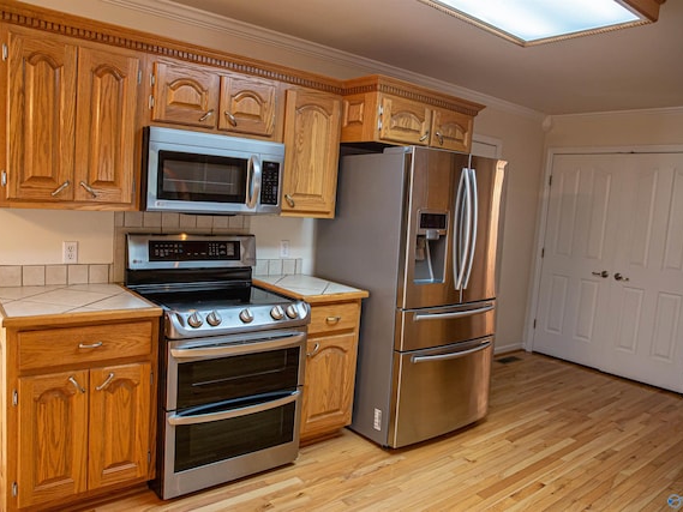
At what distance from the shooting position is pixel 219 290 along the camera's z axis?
2946 millimetres

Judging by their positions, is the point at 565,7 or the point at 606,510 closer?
the point at 565,7

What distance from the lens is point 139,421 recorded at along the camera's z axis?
2.33 metres

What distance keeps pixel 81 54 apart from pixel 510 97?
11.3 ft

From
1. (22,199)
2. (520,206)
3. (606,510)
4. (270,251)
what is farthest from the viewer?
(520,206)

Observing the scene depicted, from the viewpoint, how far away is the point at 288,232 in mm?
3413

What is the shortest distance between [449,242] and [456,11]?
1.27 metres

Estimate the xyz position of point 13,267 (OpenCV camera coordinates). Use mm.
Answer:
(-1559, 57, 2483)

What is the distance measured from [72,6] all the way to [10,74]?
0.60 m

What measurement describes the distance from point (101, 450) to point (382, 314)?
1.57m

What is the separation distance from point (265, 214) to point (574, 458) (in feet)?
7.60

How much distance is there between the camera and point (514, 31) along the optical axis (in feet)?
8.32

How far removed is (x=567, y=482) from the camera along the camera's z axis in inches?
113

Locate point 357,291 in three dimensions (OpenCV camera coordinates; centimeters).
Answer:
(9, 21, 302)

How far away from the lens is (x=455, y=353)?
3.20 m

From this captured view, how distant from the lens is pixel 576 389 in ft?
14.4

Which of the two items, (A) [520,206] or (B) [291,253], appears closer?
(B) [291,253]

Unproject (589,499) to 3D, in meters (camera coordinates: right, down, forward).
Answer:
(1.27, 1.25, 2.73)

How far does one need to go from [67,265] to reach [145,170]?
670mm

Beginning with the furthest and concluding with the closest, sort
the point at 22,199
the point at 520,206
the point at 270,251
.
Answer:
the point at 520,206 > the point at 270,251 > the point at 22,199

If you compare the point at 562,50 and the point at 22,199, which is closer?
the point at 22,199

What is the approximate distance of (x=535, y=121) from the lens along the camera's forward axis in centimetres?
512

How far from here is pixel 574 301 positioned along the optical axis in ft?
16.6
